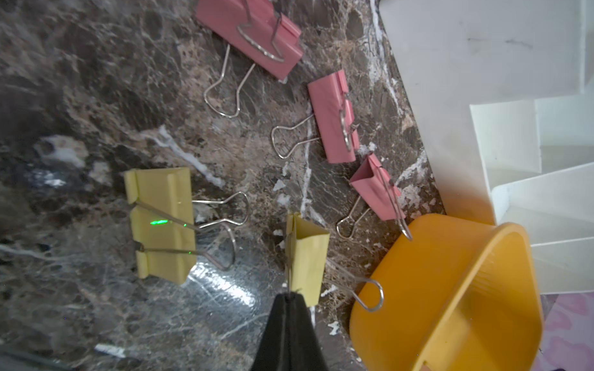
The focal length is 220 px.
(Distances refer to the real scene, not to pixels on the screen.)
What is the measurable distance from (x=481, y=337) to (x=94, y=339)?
397mm

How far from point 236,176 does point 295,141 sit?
0.044 metres

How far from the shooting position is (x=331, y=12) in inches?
5.38

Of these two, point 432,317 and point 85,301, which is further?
point 432,317

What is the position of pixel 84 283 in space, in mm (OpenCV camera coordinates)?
(-103, 45, 101)

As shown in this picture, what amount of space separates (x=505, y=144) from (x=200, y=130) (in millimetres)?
228

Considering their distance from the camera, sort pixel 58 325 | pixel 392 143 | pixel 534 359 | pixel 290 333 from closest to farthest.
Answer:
1. pixel 290 333
2. pixel 58 325
3. pixel 392 143
4. pixel 534 359

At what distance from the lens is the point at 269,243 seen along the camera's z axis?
14.5 centimetres

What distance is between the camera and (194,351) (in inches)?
5.26

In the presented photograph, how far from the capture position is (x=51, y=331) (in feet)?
0.322

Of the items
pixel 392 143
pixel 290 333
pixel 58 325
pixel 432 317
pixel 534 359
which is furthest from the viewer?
pixel 534 359

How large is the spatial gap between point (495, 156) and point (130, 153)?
266 mm

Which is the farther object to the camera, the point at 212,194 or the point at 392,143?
the point at 392,143

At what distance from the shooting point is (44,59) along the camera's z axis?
0.082 m

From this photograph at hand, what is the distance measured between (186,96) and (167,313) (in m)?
0.114

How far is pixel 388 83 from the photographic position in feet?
0.553

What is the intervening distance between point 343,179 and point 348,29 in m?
0.095

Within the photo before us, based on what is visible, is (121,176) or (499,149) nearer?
(121,176)

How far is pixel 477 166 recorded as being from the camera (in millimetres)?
176

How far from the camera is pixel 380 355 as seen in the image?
0.499 feet

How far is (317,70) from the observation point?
0.456ft

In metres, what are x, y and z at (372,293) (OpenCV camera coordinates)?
(0.060, 0.082, 0.179)

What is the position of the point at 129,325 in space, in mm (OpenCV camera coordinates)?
(-91, 71, 114)
